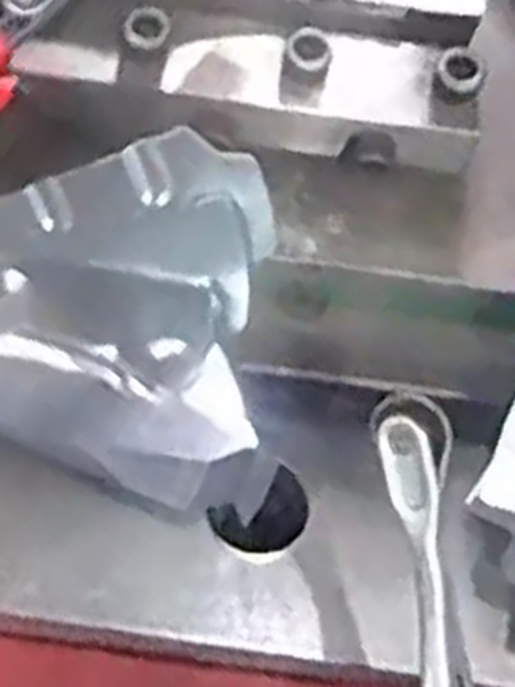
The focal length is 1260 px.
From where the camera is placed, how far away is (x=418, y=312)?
2.139 ft

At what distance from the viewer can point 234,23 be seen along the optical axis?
63.8 centimetres

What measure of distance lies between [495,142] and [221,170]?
18.1 cm

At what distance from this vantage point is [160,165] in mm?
575

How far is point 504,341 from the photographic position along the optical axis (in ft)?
2.073

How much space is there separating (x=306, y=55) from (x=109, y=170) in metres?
0.117

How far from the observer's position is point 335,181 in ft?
2.109

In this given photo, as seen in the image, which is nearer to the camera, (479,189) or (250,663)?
(250,663)

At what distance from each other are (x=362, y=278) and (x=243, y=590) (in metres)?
0.171

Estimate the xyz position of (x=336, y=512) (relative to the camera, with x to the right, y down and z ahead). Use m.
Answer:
(0.038, 0.083, 0.642)

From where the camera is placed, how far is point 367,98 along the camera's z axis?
2.049 feet

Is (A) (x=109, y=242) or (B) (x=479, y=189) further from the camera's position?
(B) (x=479, y=189)

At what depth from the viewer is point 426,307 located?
65.0 cm

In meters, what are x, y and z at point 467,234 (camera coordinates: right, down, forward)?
(0.107, -0.057, 0.661)

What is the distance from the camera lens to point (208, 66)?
2.033 feet

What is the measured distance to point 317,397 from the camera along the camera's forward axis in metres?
0.645

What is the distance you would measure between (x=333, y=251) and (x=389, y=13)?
0.124m

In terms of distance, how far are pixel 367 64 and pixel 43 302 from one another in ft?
0.649

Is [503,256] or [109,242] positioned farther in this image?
[503,256]

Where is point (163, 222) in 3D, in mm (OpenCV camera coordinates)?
(-44, -57, 589)

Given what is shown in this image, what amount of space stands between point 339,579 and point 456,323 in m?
0.139
